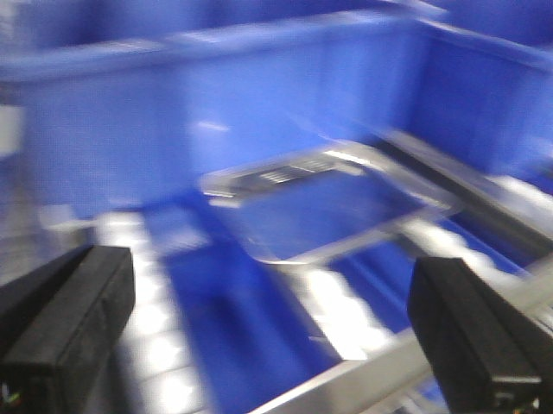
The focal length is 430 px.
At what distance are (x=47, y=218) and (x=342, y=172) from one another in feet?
1.11

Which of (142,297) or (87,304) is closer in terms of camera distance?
(87,304)

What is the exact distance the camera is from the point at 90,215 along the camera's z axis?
0.44 m

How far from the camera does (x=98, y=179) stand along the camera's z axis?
429 millimetres

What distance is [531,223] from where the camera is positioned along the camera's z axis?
46.7cm

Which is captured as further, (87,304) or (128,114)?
(128,114)

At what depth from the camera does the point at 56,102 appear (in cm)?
36.6

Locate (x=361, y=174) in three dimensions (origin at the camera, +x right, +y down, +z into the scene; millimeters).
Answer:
(120, -17, 540)

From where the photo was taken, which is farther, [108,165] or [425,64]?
[425,64]

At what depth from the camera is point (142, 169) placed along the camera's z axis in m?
0.45

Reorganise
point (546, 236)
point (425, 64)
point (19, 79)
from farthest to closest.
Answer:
1. point (425, 64)
2. point (546, 236)
3. point (19, 79)

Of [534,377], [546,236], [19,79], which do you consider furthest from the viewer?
[546,236]

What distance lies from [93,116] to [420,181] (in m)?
0.38

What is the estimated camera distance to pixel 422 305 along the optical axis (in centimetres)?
11.1

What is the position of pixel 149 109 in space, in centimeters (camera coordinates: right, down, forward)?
(-11.3, -7.5, 41.2)

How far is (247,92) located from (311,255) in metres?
0.19

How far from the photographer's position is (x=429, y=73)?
584 millimetres

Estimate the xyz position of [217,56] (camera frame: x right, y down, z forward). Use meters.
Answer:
(-0.048, -0.128, 0.416)

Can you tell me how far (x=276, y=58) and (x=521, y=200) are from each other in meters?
0.34

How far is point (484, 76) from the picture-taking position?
1.714 ft

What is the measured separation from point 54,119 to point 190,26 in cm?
28.9

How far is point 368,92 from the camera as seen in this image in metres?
0.56

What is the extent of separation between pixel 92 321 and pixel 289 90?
424 mm
